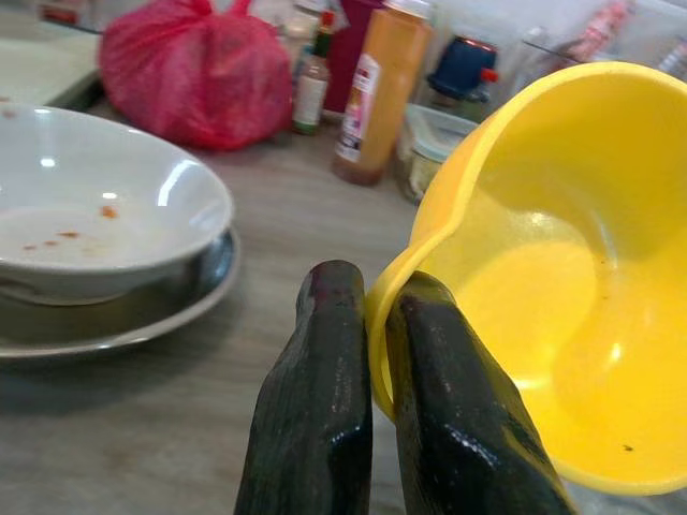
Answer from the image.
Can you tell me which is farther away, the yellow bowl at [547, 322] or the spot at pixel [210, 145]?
The spot at pixel [210, 145]

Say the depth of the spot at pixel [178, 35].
Roughly 36.4 cm

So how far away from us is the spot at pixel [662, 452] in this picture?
Roughly 11.9 cm

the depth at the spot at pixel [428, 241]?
Roughly 8.7 cm

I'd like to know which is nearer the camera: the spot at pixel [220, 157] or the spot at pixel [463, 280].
The spot at pixel [463, 280]

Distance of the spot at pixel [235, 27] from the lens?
Roughly 39.0 cm

